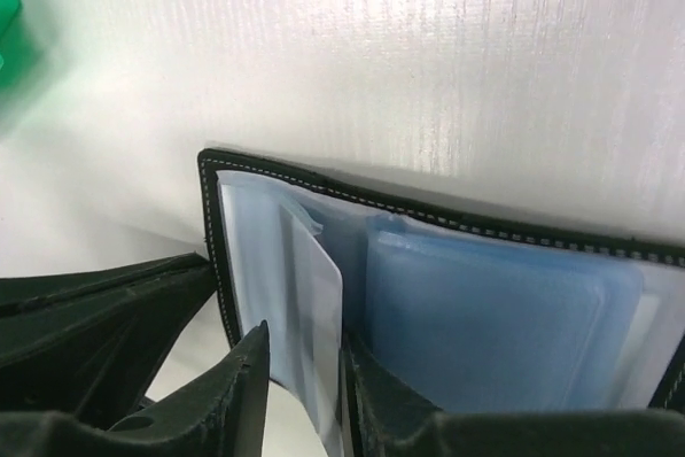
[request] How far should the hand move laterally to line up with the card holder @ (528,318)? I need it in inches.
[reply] 2.2 in to the right
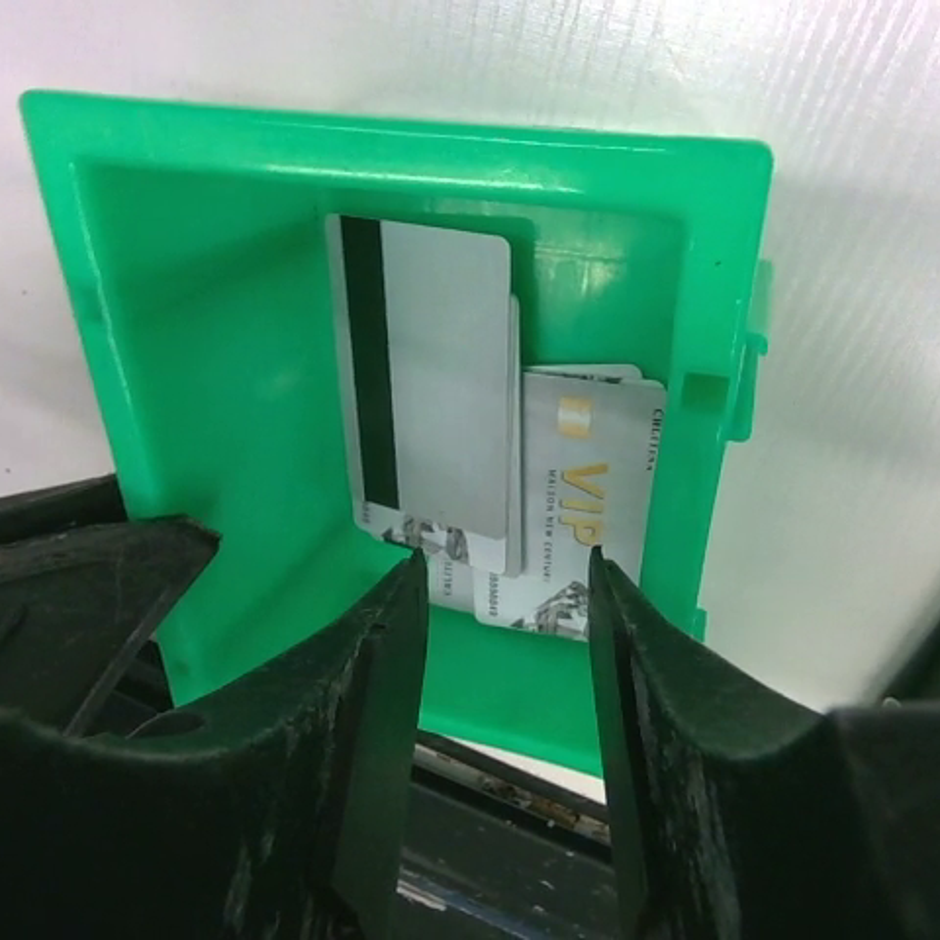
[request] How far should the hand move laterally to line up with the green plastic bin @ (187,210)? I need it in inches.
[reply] 2.4 in to the left
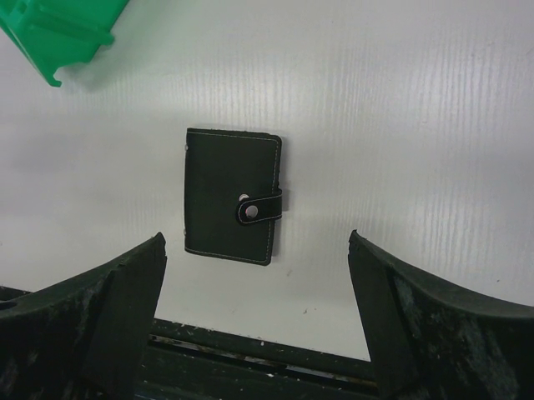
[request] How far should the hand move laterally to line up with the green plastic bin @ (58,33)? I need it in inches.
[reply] 5.7 in to the left
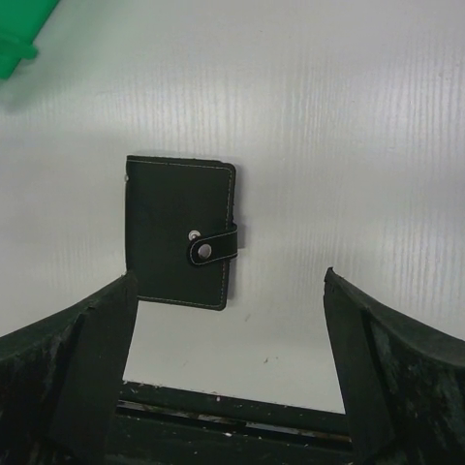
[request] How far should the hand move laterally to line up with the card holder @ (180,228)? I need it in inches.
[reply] 1.5 in to the left
